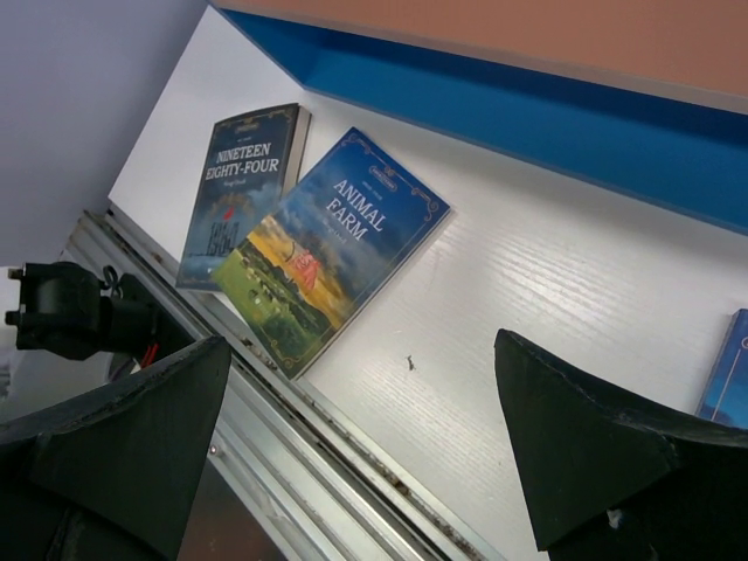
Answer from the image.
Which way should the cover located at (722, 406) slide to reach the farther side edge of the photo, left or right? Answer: left
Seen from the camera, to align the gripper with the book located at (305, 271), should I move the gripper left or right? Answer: left
